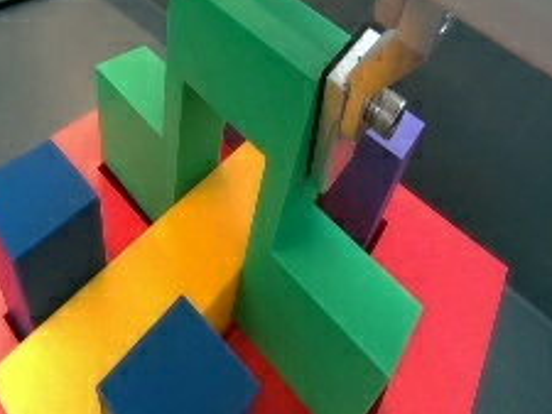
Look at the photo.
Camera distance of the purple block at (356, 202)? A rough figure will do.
189 millimetres

